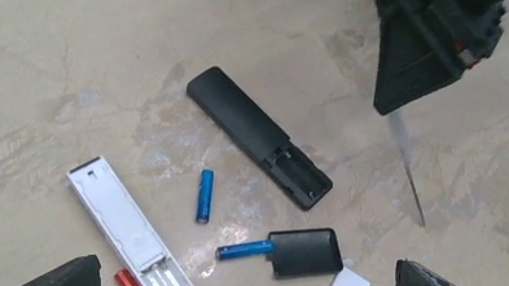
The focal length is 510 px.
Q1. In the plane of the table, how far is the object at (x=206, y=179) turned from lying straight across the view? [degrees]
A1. 86

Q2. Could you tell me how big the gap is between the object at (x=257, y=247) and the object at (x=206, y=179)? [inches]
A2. 1

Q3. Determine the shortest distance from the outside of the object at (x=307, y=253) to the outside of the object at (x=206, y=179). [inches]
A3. 2

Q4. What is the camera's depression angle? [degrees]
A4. 58

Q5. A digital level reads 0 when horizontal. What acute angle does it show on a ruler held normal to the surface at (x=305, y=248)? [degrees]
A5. 88

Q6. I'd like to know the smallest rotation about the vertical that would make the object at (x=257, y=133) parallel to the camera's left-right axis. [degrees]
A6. 44

